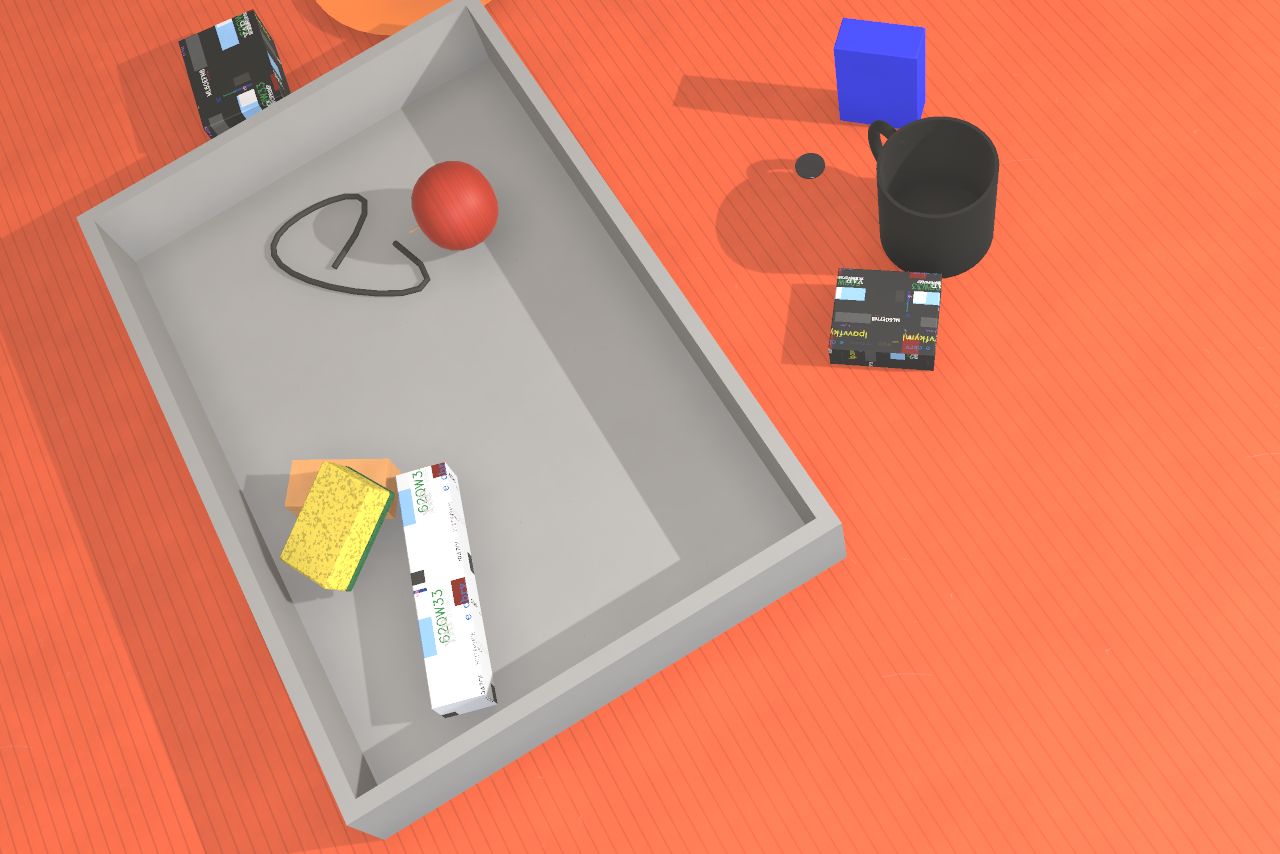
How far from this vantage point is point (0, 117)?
4.559 feet

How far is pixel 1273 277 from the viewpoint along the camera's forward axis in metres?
1.077

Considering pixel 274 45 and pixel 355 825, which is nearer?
pixel 355 825

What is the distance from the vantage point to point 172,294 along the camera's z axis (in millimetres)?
1260

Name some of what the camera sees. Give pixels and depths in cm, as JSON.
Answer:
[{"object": "box", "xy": [885, 319], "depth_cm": 109.2}]

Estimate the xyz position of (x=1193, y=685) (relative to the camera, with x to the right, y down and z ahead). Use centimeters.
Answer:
(38.2, 17.8, 96.8)

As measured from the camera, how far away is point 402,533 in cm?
112.3

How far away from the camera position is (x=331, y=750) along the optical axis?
3.231 feet

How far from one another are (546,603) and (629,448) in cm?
14.0

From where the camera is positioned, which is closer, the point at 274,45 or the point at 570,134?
the point at 570,134

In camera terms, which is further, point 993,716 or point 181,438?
point 181,438

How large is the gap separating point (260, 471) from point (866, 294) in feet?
1.701

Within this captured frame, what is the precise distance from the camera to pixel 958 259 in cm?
110.5

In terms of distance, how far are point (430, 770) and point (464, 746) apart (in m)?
0.028

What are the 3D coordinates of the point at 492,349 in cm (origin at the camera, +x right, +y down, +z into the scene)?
(-12.4, -6.5, 117.6)

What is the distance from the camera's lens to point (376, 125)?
1294mm

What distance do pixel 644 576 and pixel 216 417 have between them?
406 millimetres

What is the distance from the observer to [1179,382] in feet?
3.469
